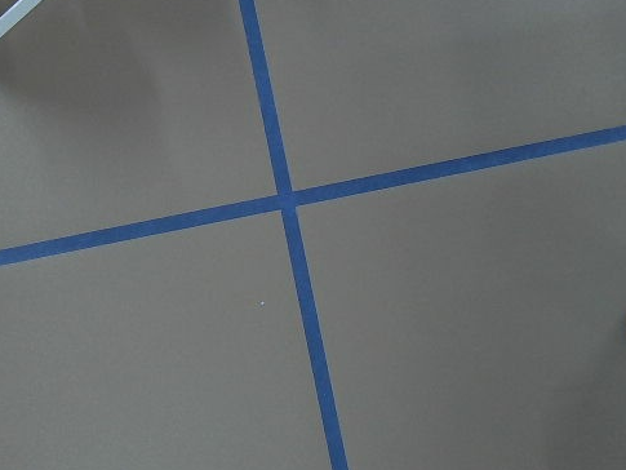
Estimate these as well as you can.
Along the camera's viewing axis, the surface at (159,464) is 379 millimetres out.
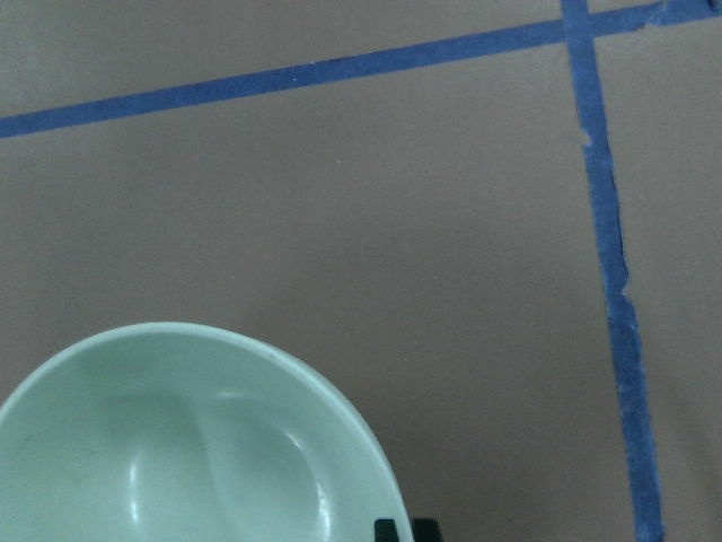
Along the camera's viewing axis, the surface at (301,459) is 191 millimetres out.
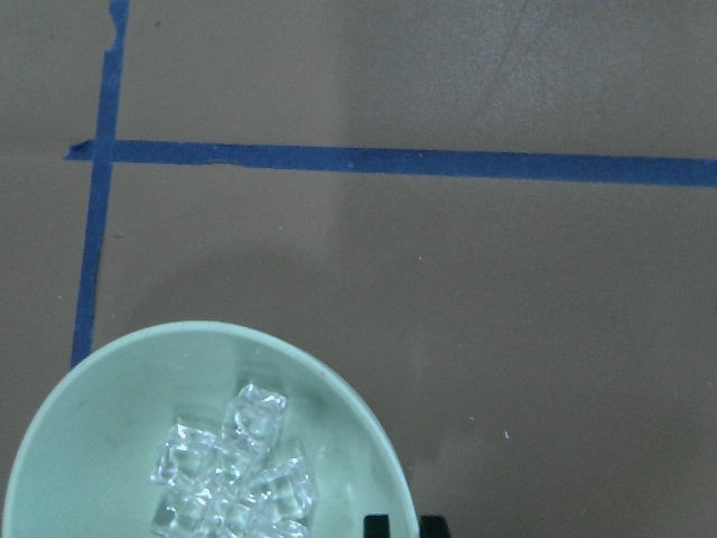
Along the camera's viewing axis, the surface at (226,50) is 221 millimetres out.
